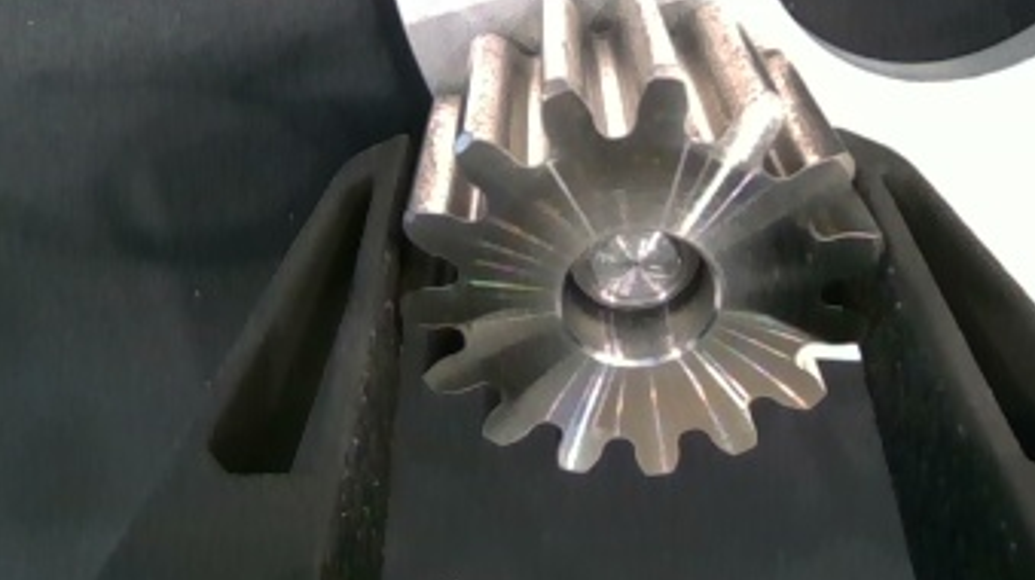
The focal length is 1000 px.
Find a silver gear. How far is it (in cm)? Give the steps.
Pixel: (639, 212)
Opposite edges: (422, 152), (840, 315)
Size in pixels = √((840 - 422)² + (315 - 152)²) = 449 px
True size ≈ 4.8 cm
Depth = focal length × true size / size in pixels = 1000 × 4.8 / 449 = 10.7 cm
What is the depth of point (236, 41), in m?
0.126
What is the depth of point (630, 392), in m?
0.110
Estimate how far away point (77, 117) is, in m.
0.131
